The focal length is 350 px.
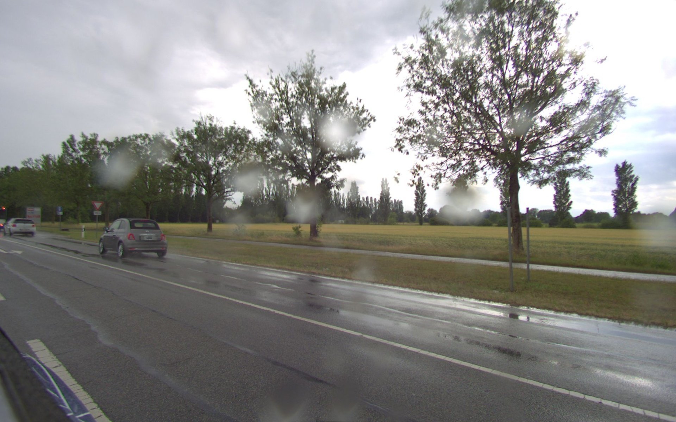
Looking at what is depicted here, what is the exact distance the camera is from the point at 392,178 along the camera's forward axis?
17.6 m

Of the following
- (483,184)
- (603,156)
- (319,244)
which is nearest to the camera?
(603,156)

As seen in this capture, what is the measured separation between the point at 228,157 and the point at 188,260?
24.9m

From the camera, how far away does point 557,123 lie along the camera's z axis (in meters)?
14.3

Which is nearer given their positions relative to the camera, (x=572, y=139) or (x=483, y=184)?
(x=572, y=139)

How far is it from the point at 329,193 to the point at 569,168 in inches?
557

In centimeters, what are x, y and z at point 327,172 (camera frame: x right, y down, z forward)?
(-41, -257, 2515)

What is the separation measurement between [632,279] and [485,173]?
9158 mm

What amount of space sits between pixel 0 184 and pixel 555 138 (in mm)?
101980

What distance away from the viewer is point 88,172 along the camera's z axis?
47.5 m

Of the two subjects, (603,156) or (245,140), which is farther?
(245,140)

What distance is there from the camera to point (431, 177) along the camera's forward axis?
58.3ft

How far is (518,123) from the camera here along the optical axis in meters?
12.2

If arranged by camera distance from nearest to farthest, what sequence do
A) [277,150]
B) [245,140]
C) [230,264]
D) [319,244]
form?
[230,264]
[319,244]
[277,150]
[245,140]

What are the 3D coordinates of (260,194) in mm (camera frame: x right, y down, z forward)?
(-7547, -1560, 36749)

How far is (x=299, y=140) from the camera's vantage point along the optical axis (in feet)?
80.7

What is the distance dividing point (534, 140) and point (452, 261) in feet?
20.8

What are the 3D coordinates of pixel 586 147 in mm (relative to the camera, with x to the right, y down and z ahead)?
(9828, -2349, 13598)

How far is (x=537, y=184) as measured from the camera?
16741 mm

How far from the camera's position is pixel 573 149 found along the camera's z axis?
1405 cm

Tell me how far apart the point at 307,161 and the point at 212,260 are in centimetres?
1203

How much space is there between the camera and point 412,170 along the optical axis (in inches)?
689

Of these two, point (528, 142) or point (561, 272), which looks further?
point (528, 142)
